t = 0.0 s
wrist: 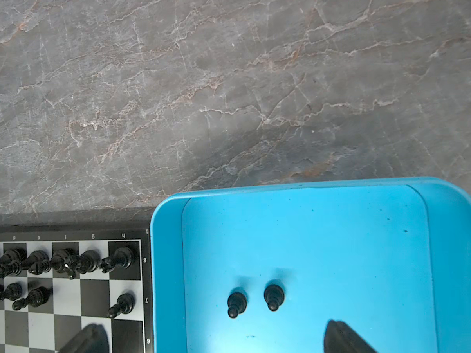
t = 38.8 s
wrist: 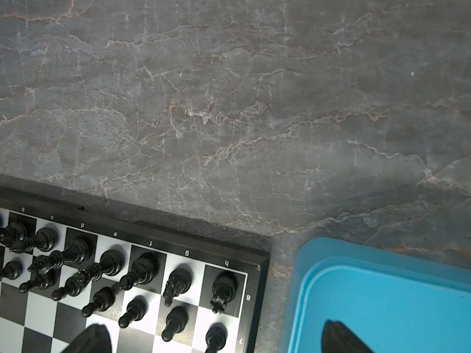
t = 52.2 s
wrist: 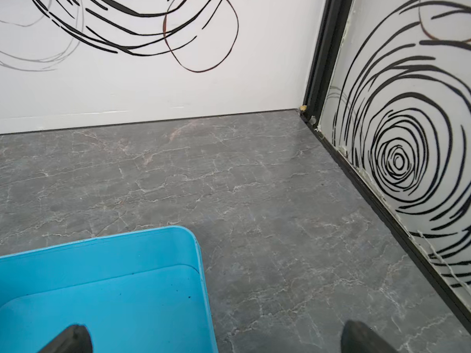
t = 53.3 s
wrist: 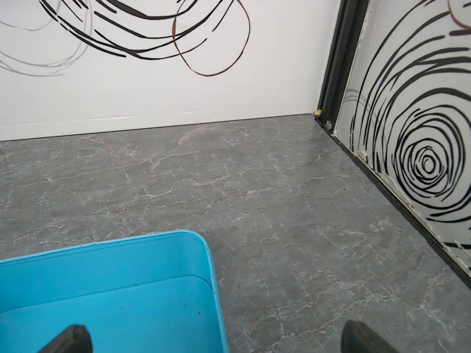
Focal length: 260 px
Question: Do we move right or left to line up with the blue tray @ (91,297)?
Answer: Left.

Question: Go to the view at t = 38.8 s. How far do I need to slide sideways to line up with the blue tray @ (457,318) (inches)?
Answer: 6 in to the right.

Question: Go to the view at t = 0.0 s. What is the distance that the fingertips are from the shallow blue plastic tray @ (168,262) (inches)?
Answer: 4 in.

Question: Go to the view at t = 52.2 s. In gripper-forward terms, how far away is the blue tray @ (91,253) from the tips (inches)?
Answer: 4 in.

